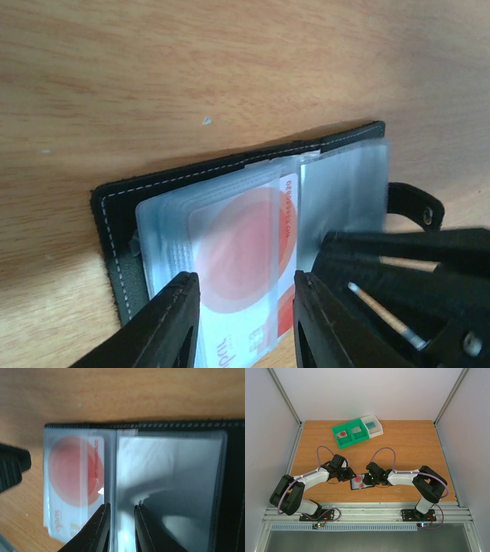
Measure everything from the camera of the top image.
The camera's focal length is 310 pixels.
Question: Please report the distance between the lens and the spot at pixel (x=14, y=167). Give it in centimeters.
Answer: 8.4 cm

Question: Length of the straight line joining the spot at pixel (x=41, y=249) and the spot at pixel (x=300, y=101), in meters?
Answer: 0.113 m

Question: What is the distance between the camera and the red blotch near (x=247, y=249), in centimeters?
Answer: 12.4 cm

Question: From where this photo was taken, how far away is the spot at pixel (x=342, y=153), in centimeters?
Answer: 15.7 cm

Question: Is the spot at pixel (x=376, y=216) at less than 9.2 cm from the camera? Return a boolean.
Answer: False

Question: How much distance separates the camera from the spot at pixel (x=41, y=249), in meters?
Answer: 0.094 m

